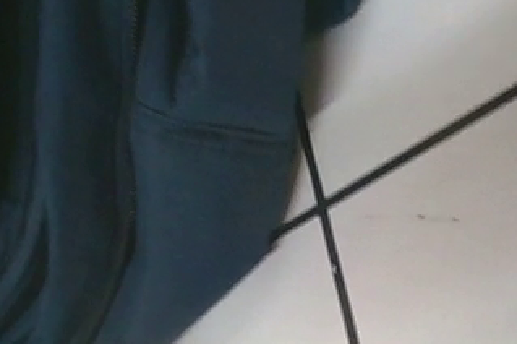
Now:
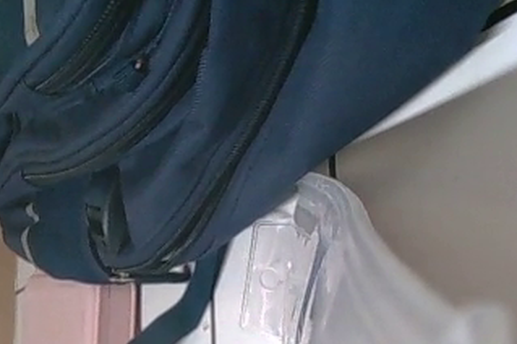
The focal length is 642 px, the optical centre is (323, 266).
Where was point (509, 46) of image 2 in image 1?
[286, 258]
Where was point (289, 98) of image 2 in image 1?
[118, 309]
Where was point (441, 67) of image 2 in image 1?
[239, 275]
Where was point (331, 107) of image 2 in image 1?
[154, 315]
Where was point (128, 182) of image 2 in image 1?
out of view
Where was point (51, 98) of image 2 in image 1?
out of view
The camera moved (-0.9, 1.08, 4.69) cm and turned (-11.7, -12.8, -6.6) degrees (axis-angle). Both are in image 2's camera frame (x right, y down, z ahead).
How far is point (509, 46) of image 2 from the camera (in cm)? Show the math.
Same point in image 1: (286, 258)
Lens distortion: small
Corrected for the turn = (286, 258) rotated by (11.7, 12.8, 6.6) degrees = (441, 128)
Parallax in y = 128 - 46 = 82 px
Pixels from centre = 128 - 266 = -138 px
Depth = (focal length × move down - pixels from centre × move ahead) / parallax = (642 × 1.08 - (-138) × 4.69) / 82 = (693.36 - (-647.22)) / 82 = 1340.58 / 82 = 16.3 cm
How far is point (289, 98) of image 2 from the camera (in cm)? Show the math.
Same point in image 1: (118, 309)
Lens distortion: small
Corrected for the turn = (118, 309) rotated by (11.7, 12.8, 6.6) degrees = (271, 163)
Parallax in y = 163 - 98 = 65 px
Pixels from centre = 163 - 266 = -103 px
Depth = (focal length × move down - pixels from centre × move ahead) / parallax = (642 × 1.08 - (-103) × 4.69) / 65 = (693.36 - (-483.07)) / 65 = 1176.43 / 65 = 18.1 cm
